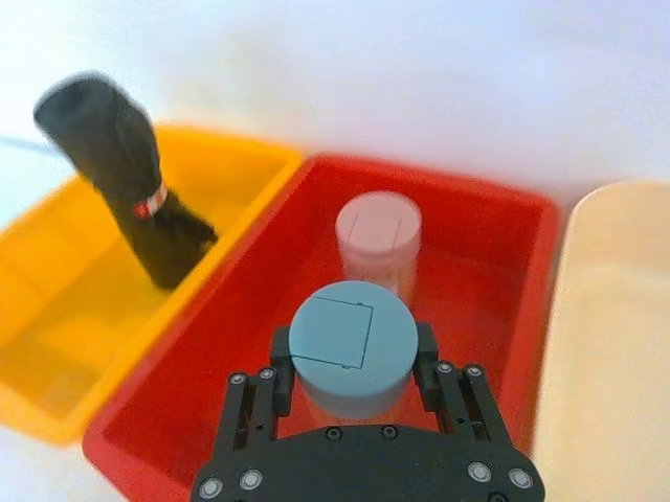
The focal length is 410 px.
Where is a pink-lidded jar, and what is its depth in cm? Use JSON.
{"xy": [379, 235], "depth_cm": 23.6}
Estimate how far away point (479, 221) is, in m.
0.287
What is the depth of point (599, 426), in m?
0.233
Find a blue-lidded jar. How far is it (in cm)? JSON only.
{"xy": [345, 335], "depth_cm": 14.1}
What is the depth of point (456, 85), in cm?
26.6
